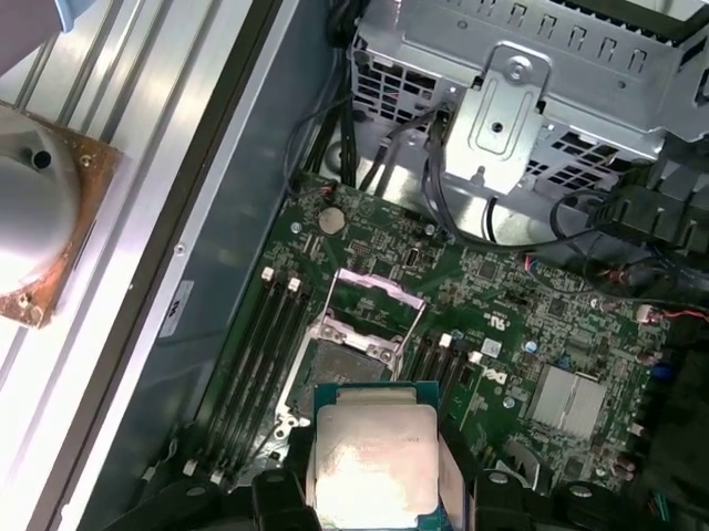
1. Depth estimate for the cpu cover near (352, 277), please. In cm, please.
28.1cm
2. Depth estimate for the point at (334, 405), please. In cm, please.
15.3cm
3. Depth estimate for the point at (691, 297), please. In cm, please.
31.2cm
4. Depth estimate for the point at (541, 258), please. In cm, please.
34.0cm
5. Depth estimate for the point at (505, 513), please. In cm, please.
9.3cm
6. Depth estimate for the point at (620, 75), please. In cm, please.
25.6cm
